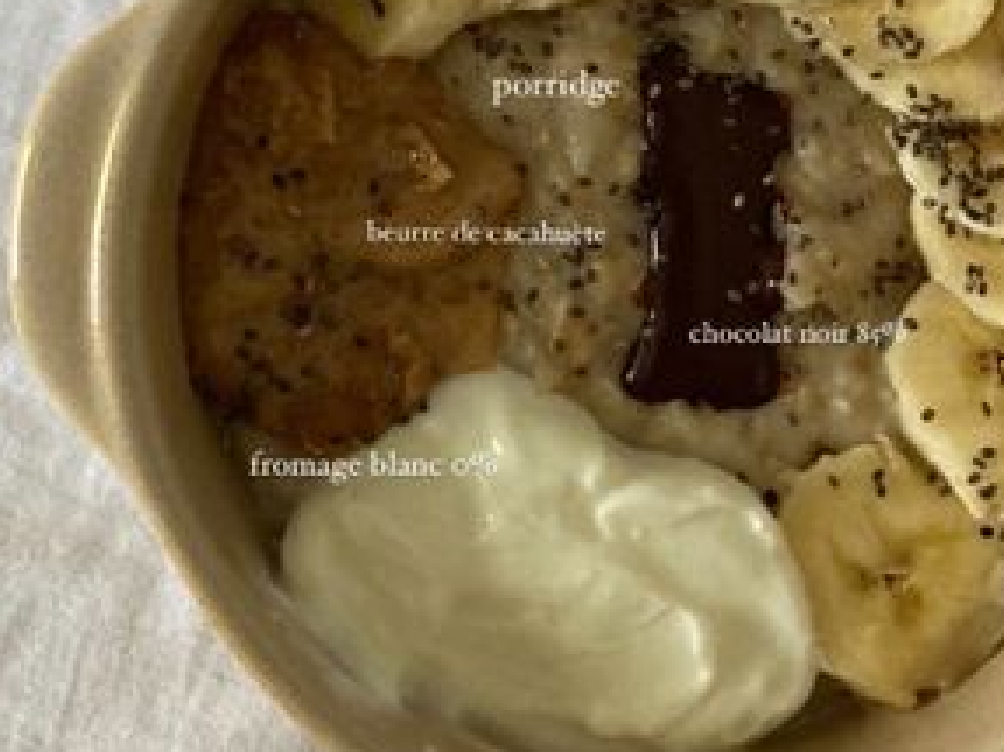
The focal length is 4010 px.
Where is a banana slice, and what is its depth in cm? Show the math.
Pixel: (893, 571)
Opposite edges: (834, 456), (953, 683)
Span in pixels = sqrt((953 - 834)^2 + (683 - 456)^2) = 256 px
True span ≈ 3.1 cm
Depth = focal length * true span / span in pixels = 4010 * 3.1 / 256 = 48.6 cm
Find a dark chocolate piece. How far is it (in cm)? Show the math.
Pixel: (708, 236)
Opposite edges: (680, 50), (708, 403)
Span in pixels = sqrt((708 - 680)^2 + (403 - 50)^2) = 354 px
True span ≈ 4.3 cm
Depth = focal length * true span / span in pixels = 4010 * 4.3 / 354 = 48.7 cm
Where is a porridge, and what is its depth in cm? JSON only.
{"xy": [666, 264], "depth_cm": 48.4}
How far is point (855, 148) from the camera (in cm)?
49.1
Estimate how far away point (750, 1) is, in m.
0.486
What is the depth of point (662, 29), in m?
0.491
